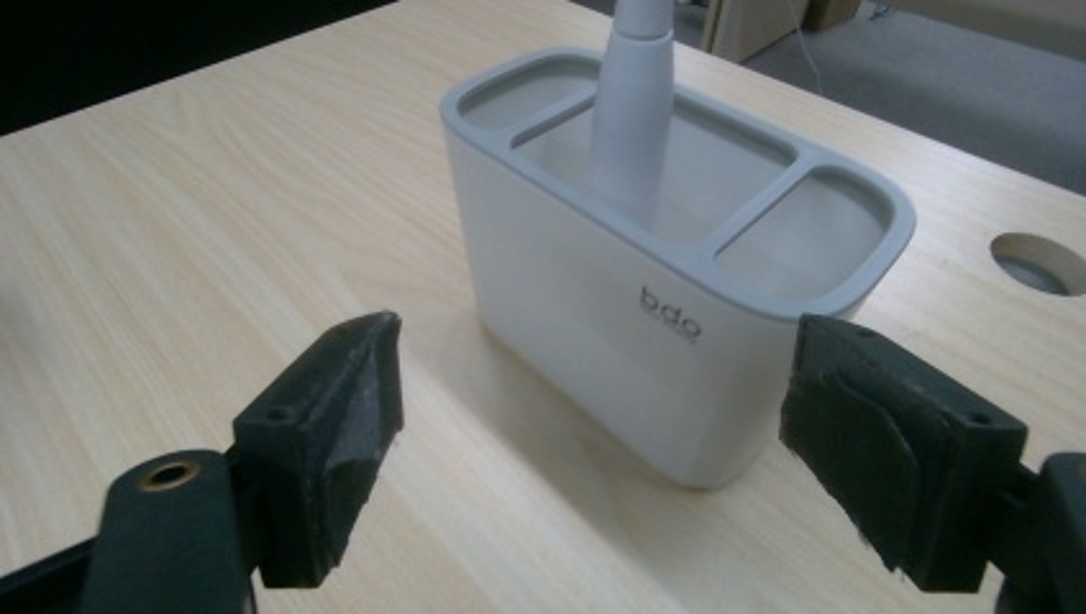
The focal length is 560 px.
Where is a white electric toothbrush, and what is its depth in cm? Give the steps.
Pixel: (631, 113)
Edge pixels: (594, 106), (670, 116)
Size in pixels = √((670 − 594)² + (116 − 106)²) = 77 px
Physical size ≈ 2.2 cm
Depth = focal length × physical size / size in pixels = 560 × 2.2 / 77 = 16.0 cm
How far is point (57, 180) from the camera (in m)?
0.347
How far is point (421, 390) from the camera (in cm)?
25.0
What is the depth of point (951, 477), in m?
0.065
